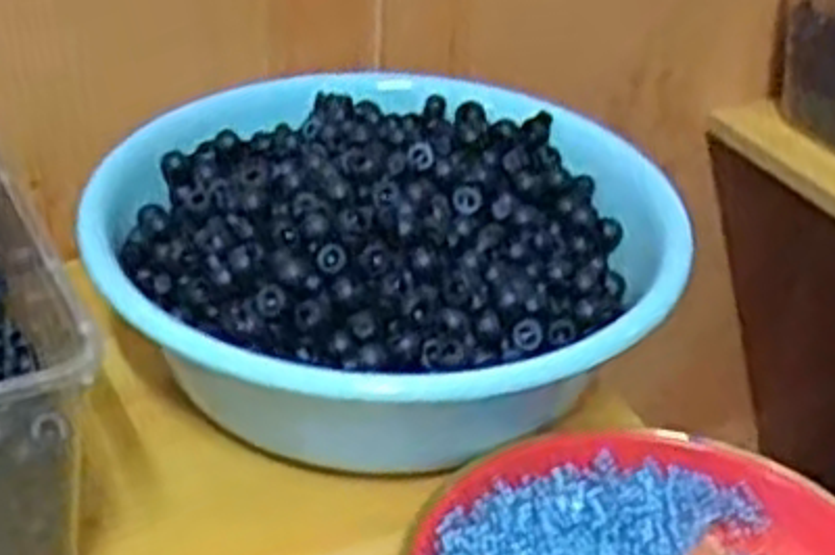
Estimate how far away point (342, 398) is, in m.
0.611
